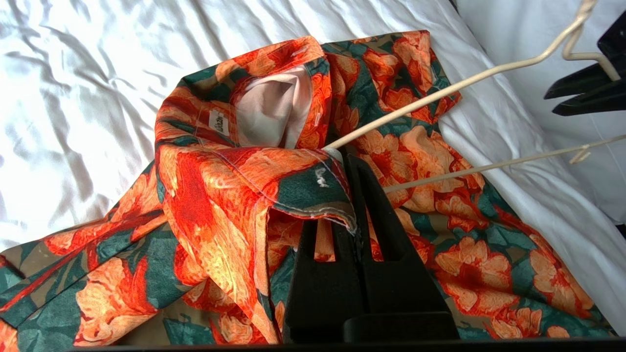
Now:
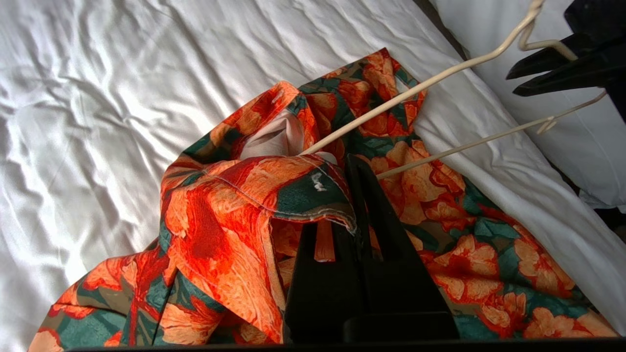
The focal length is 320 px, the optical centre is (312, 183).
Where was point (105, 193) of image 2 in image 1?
[80, 161]
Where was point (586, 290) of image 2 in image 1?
[604, 310]
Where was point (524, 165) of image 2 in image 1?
[545, 171]
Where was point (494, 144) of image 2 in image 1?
[514, 144]
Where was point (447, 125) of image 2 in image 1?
[466, 121]
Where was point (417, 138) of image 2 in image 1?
[437, 130]
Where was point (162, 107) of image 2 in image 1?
[154, 71]
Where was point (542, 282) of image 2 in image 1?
[558, 299]
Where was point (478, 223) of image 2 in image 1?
[491, 229]
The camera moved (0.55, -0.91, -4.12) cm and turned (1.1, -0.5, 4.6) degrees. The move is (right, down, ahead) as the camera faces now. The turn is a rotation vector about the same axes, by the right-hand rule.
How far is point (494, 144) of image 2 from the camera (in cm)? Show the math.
Same point in image 1: (514, 144)
Lens distortion: small
With the camera's turn undone = (514, 144) rotated by (-1.1, 0.5, -4.6) degrees = (514, 134)
Disparity in x = 514 - 494 = 20 px
Pixels from centre = 514 - 312 = 202 px
Depth = (focal length * move right - pixels from centre * move ahead) / disparity = (320 * 0.55 - 202 * (-4.12)) / 20 = (176 - (-832.24)) / 20 = 1008.24 / 20 = 50.4 cm
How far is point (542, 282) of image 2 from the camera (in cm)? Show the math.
Same point in image 1: (558, 299)
Lens distortion: small
With the camera's turn undone = (558, 299) rotated by (-1.1, 0.5, -4.6) degrees = (573, 286)
Disparity in x = 573 - 542 = 31 px
Pixels from centre = 573 - 312 = 261 px
Depth = (focal length * move right - pixels from centre * move ahead) / disparity = (320 * 0.55 - 261 * (-4.12)) / 31 = (176 - (-1075.32)) / 31 = 1251.32 / 31 = 40.4 cm
